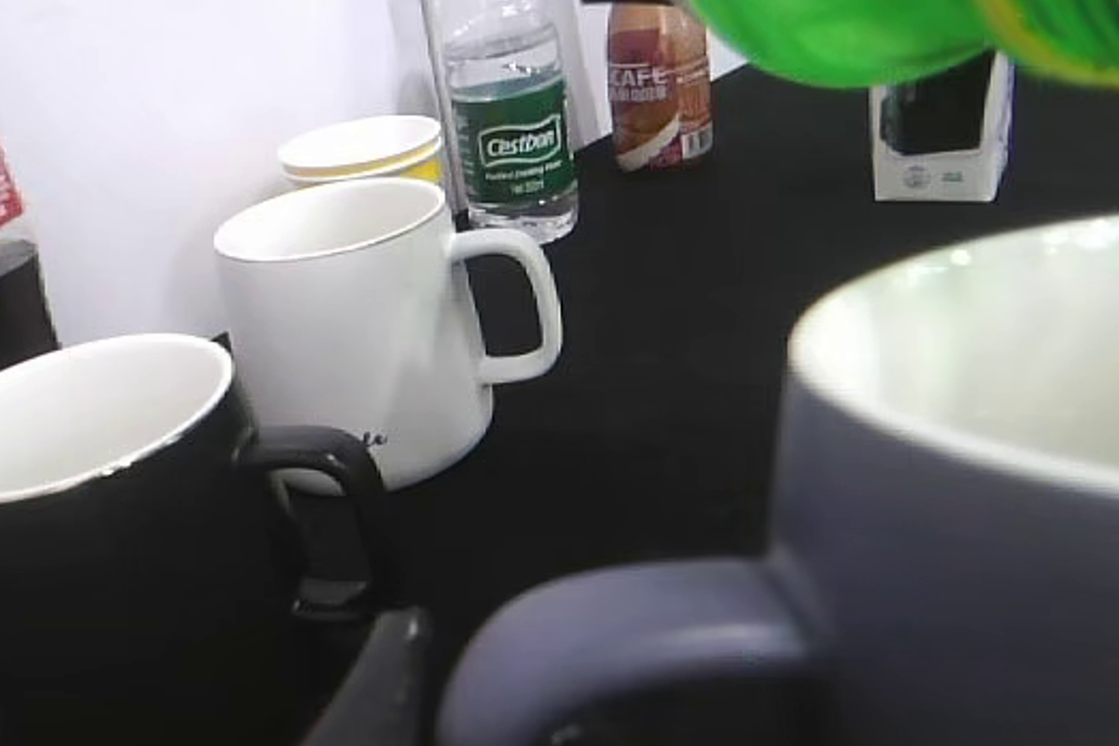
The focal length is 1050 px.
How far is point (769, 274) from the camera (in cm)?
44.2
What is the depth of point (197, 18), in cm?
46.1
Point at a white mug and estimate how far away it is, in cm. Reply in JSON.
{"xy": [373, 317], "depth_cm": 32.7}
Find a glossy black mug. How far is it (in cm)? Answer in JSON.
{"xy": [103, 533], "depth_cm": 22.1}
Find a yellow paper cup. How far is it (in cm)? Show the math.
Pixel: (364, 146)
Opposite edges: (279, 152), (441, 150)
Span in pixels = sqrt((441 - 279)**2 + (152 - 150)**2) = 162 px
True span ~ 7.2 cm
Distance = focal length * true span / span in pixels = 1050 * 7.2 / 162 = 46.7 cm
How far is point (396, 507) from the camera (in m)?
0.334
